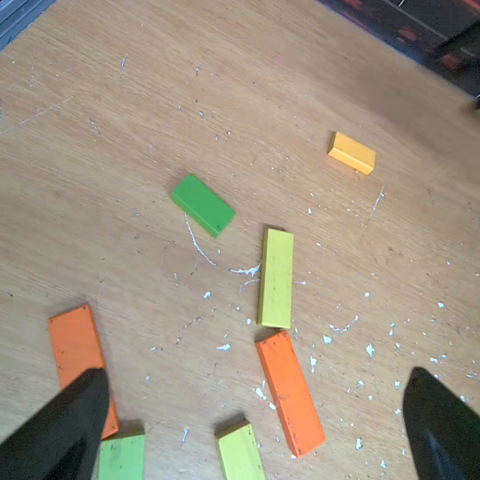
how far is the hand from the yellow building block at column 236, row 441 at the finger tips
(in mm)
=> Around 187 millimeters.
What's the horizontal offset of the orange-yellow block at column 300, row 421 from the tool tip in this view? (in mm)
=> 43 millimeters right.
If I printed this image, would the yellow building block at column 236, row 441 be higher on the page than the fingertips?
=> No.
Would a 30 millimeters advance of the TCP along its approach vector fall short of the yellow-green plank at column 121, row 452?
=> Yes.
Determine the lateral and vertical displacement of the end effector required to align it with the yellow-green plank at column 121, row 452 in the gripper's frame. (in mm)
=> 89 millimeters left, then 151 millimeters down.
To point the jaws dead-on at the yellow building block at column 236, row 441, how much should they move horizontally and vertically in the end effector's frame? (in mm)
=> 10 millimeters left, then 171 millimeters down.
